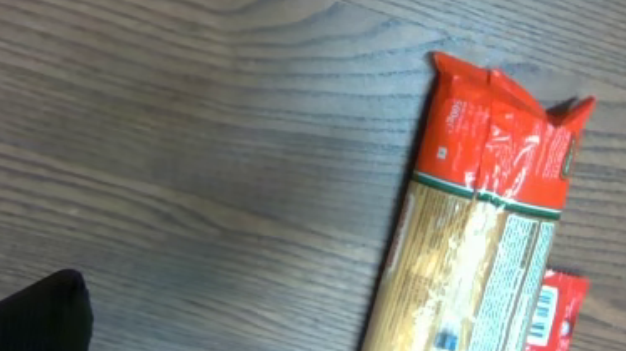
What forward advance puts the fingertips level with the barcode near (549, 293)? About 158 millimeters
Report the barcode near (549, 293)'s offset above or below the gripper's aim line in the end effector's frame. Down 154 millimeters
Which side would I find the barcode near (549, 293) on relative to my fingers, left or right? Right
